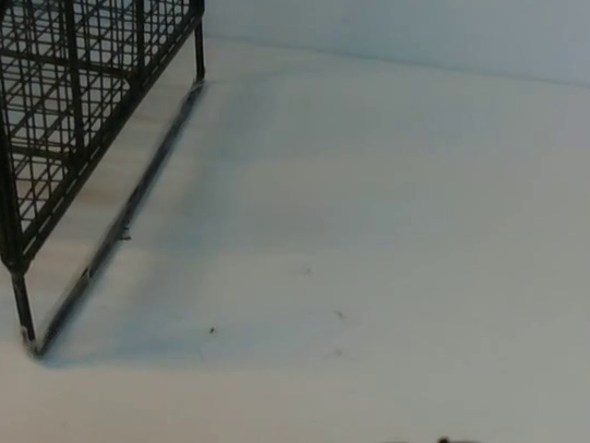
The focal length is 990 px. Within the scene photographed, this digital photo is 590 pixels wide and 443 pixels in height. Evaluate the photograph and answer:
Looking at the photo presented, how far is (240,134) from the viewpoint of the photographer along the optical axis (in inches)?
18.99

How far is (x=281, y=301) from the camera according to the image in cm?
37.7

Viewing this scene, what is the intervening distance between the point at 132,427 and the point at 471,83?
29.3 cm

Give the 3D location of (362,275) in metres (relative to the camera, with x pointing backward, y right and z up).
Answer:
(-0.391, 0.027, -0.021)

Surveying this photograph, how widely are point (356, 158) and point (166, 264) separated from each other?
11.6cm

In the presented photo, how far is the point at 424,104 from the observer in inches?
20.14

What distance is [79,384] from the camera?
33.7 centimetres

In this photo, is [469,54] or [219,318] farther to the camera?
[469,54]

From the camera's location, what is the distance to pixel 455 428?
0.321 meters

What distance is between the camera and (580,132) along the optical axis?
0.490 meters

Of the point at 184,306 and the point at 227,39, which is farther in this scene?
the point at 227,39

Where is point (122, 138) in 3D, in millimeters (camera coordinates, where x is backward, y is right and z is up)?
(-476, -80, 39)

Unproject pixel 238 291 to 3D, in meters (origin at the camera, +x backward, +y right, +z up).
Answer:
(-0.382, -0.022, -0.027)

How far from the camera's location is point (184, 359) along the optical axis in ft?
1.143

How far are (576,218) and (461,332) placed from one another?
98 millimetres

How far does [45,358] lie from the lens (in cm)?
34.9

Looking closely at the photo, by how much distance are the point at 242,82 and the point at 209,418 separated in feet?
0.802

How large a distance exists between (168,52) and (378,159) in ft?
0.356

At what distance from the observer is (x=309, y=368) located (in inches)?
13.61

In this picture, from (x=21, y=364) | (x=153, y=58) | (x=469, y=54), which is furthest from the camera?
(x=469, y=54)

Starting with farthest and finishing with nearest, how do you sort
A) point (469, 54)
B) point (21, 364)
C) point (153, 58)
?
1. point (469, 54)
2. point (153, 58)
3. point (21, 364)

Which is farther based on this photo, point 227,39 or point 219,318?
point 227,39

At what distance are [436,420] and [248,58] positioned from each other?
0.935 ft
